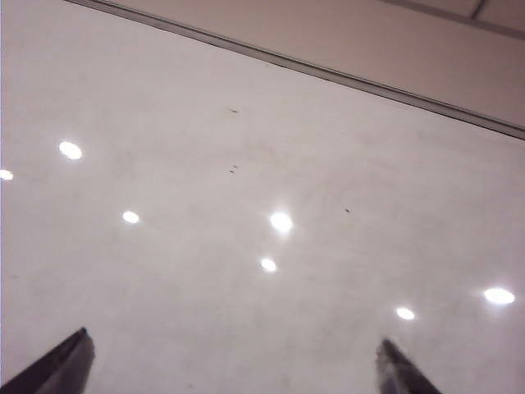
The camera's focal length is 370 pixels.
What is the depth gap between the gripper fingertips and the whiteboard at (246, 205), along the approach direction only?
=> Looks like 250 millimeters.
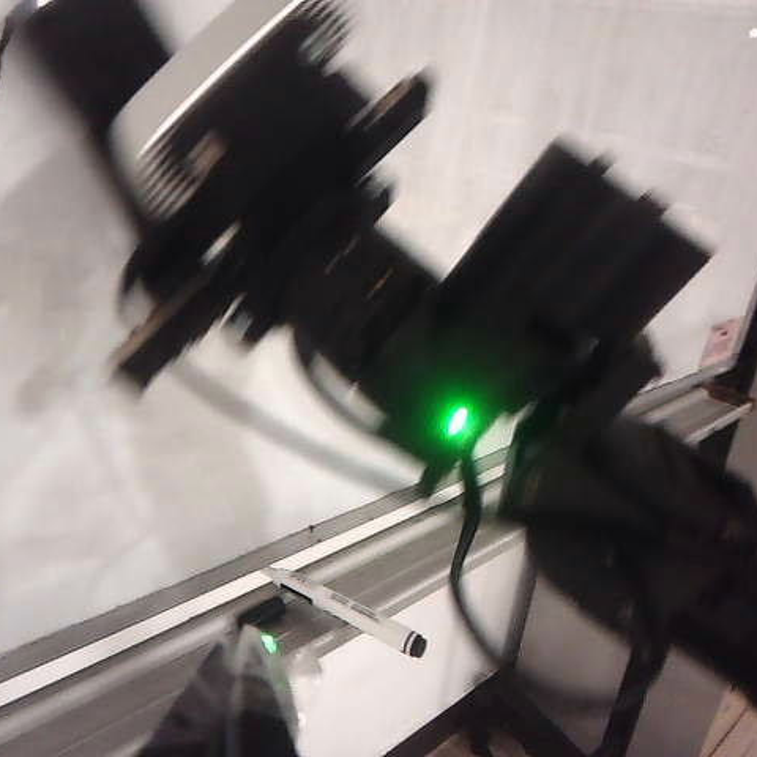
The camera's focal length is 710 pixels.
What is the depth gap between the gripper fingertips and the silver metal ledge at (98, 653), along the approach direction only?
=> Looks like 232 millimeters.
